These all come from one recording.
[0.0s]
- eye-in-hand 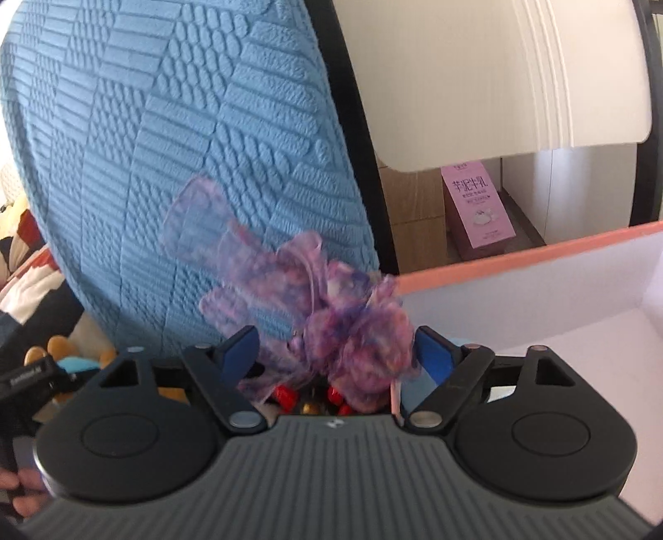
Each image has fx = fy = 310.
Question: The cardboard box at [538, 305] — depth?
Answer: Around 220 mm.

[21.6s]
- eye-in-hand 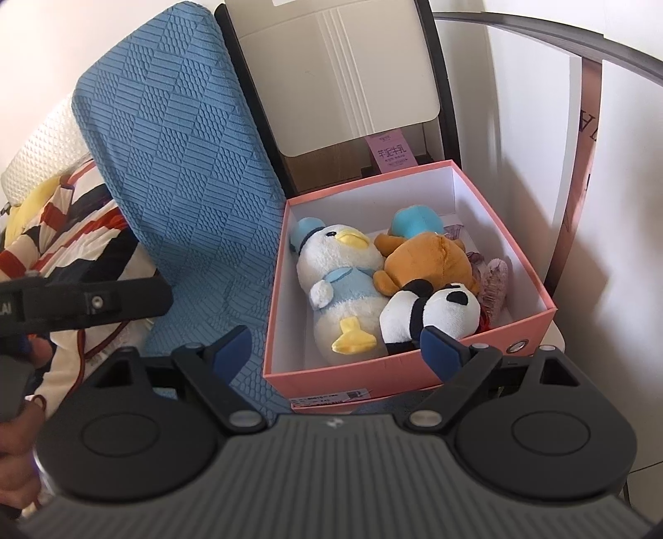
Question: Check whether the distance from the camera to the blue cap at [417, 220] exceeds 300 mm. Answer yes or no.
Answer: Yes

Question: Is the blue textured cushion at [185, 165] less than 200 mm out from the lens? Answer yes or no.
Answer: No

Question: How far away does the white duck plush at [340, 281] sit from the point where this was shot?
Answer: About 362 mm.

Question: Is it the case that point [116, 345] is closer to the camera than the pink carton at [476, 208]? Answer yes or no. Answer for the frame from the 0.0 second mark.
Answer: Yes

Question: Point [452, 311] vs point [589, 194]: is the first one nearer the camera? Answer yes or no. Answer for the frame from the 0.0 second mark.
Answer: Yes

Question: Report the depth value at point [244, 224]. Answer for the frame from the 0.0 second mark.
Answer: Its depth is about 188 mm.

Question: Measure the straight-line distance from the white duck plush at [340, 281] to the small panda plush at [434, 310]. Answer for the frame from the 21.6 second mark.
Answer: roughly 129 mm

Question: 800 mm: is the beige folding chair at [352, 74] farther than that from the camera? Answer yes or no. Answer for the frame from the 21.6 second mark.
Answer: No

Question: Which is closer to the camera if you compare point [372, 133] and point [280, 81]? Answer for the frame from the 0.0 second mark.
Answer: That's point [280, 81].

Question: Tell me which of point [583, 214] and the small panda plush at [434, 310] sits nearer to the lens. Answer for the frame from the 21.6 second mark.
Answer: The small panda plush at [434, 310], I think.

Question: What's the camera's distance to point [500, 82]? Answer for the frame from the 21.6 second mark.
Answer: It's roughly 417 mm from the lens.

